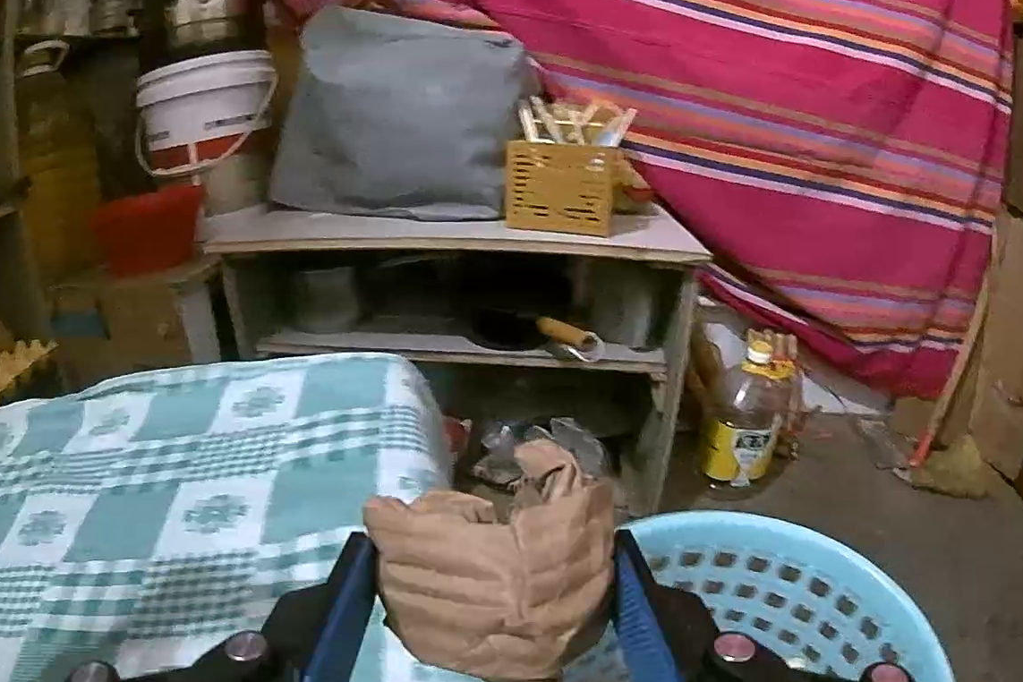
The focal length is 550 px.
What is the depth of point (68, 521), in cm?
33.0
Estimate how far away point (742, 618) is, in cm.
33.3
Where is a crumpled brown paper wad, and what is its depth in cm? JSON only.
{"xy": [495, 598], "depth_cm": 9.8}
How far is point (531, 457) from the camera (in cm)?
12.4
